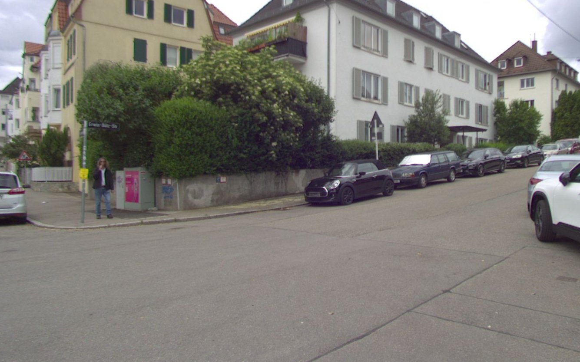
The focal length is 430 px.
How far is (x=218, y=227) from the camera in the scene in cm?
1040

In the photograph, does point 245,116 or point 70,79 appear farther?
point 70,79

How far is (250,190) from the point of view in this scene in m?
16.5

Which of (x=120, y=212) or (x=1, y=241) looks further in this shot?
(x=120, y=212)

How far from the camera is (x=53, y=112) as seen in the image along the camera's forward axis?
35.4 metres

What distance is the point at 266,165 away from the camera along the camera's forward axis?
55.7 ft

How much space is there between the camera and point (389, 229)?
866 centimetres

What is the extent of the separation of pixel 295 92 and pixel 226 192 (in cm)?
435

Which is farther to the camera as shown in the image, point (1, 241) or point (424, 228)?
point (1, 241)

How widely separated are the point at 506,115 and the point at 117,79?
33.1 meters

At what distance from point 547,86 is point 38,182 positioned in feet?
177

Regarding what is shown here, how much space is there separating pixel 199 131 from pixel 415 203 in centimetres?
736

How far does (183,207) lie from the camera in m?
14.6

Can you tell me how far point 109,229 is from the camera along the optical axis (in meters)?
11.2

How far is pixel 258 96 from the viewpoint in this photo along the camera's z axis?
1562cm

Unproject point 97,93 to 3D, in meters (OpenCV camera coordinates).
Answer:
(-6.60, -2.94, 15.57)

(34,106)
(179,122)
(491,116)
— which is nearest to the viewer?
(179,122)

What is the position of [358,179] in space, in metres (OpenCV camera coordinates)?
(2.41, -0.04, 14.98)

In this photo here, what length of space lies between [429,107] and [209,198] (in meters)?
17.1

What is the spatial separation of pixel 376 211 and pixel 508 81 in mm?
51609

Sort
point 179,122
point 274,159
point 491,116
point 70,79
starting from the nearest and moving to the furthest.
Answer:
point 179,122
point 274,159
point 70,79
point 491,116

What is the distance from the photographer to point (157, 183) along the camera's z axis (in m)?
15.6

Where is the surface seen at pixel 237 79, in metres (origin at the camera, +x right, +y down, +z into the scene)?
(-1.83, -3.51, 15.44)
